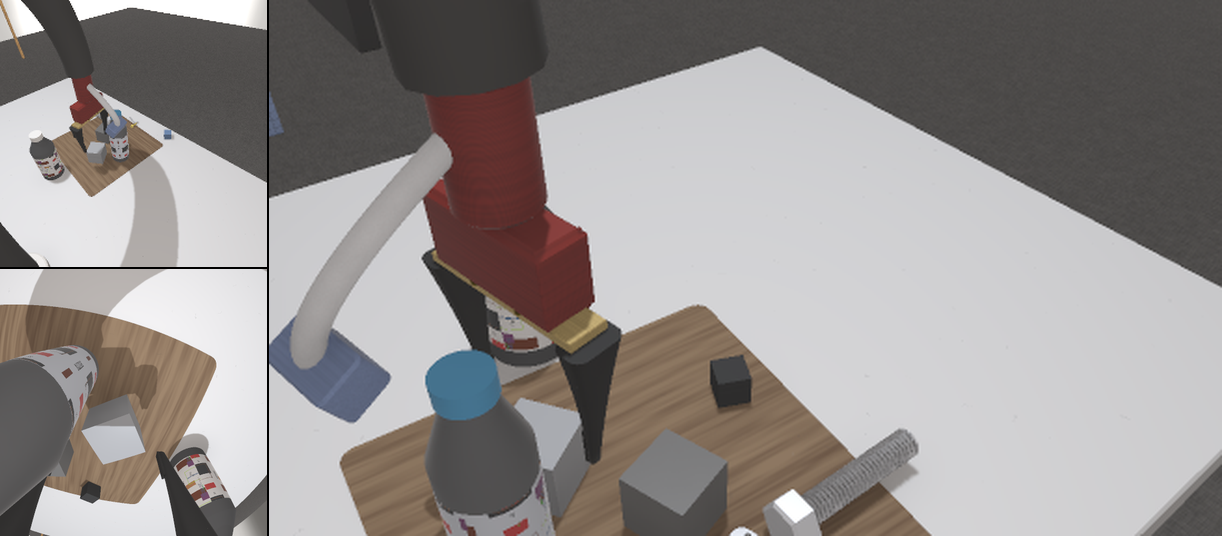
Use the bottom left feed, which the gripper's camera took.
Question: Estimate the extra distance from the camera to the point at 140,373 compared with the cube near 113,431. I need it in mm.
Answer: Just about 27 millimeters.

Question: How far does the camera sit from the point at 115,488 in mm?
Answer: Depth: 225 millimeters.

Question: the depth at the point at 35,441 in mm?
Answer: Maybe 36 millimeters.

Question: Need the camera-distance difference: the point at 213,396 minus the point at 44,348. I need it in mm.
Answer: Approximately 40 millimeters.

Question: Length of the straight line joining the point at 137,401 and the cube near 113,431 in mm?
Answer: They're about 51 millimeters apart.

